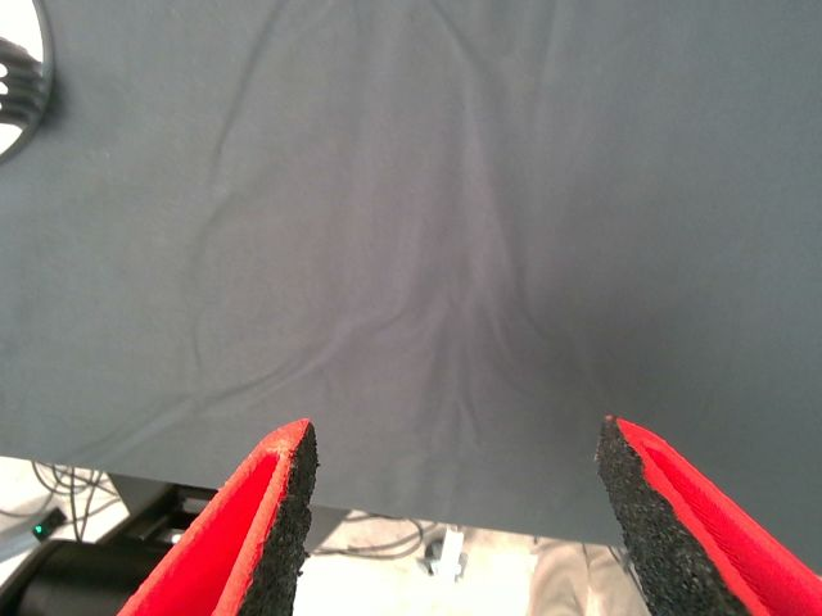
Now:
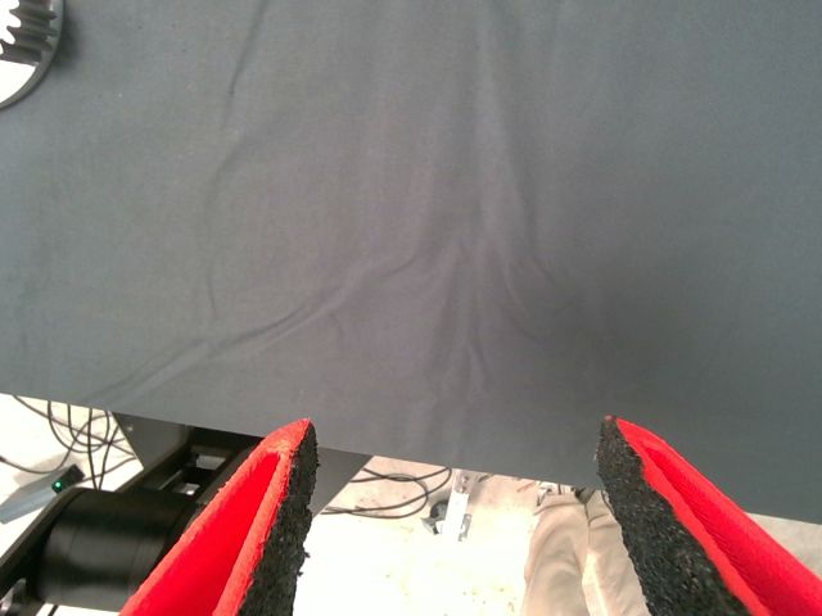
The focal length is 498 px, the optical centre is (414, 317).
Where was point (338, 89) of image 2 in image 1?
[325, 147]
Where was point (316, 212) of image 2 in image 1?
[303, 268]
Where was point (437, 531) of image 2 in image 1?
[432, 572]
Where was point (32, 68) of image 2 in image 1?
[19, 131]
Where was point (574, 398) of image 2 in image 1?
[568, 451]
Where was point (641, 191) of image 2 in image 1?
[629, 245]
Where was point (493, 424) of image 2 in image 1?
[486, 478]
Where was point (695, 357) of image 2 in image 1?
[688, 408]
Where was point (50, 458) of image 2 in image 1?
[31, 501]
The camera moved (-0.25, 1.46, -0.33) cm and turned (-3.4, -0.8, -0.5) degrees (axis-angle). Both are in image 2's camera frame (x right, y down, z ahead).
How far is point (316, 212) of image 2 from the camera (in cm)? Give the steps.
Same point in image 1: (303, 268)
Lens distortion: small
Corrected for the turn = (303, 268) rotated by (3.4, 0.8, 0.5) degrees = (310, 237)
Shift in y = 237 - 212 = 25 px
Pixels from centre = 237 - 317 = -80 px
Depth = (focal length × move down - pixels from centre × move ahead) / shift = (498 × 1.46 - (-80) × (-0.33)) / 25 = (727.08 - 26.4) / 25 = 700.68 / 25 = 28.0 cm
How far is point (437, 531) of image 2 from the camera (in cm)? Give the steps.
Same point in image 1: (432, 572)
Lens distortion: small
Corrected for the turn = (432, 572) rotated by (3.4, 0.8, 0.5) degrees = (436, 536)
Shift in y = 536 - 531 = 5 px, too small to triangulate
Depth by eye ≈ 141.1 cm
